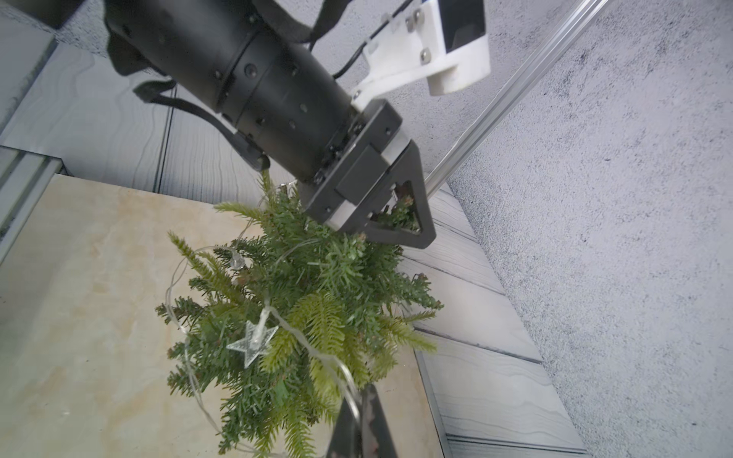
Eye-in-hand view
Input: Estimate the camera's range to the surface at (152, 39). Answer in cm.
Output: The surface at (152, 39) sits about 10.6 cm away.
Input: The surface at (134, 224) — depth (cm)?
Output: Maybe 45.8 cm.
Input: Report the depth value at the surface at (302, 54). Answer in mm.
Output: I'd say 125 mm.
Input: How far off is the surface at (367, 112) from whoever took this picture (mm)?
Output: That's 136 mm.
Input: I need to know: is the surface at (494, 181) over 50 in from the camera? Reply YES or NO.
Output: NO
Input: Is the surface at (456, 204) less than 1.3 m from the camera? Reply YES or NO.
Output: YES
